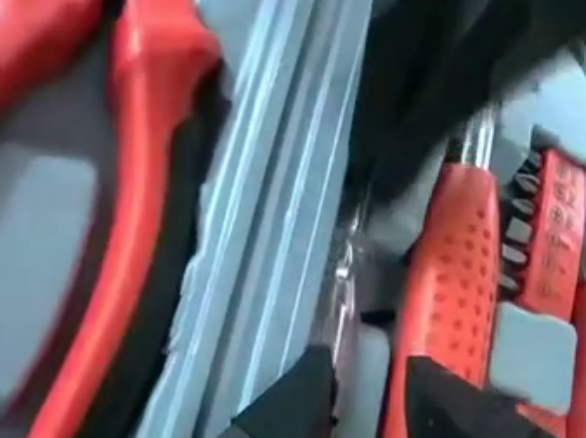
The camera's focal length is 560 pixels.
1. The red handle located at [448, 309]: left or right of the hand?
right
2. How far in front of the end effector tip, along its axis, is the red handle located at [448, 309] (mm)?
14 mm
